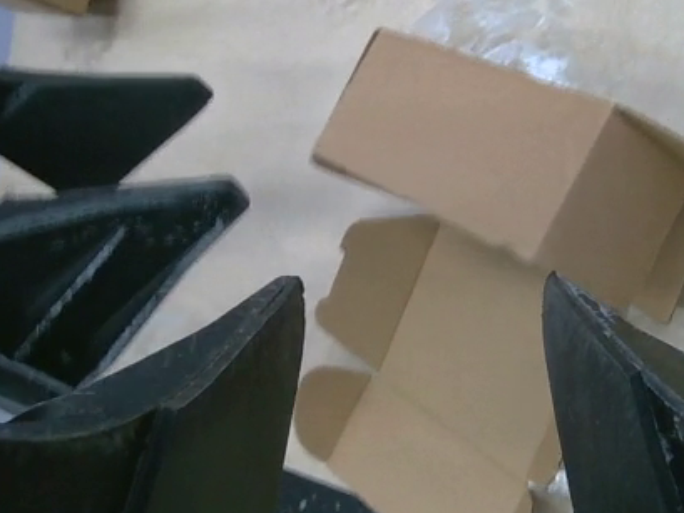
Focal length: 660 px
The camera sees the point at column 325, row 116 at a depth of 0.410 metres.
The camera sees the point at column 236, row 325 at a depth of 0.113 metres.
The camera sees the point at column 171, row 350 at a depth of 0.103 metres.
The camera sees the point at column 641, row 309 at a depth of 0.278 metres.
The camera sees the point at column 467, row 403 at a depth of 0.341 metres.
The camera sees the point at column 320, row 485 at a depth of 0.400 metres.
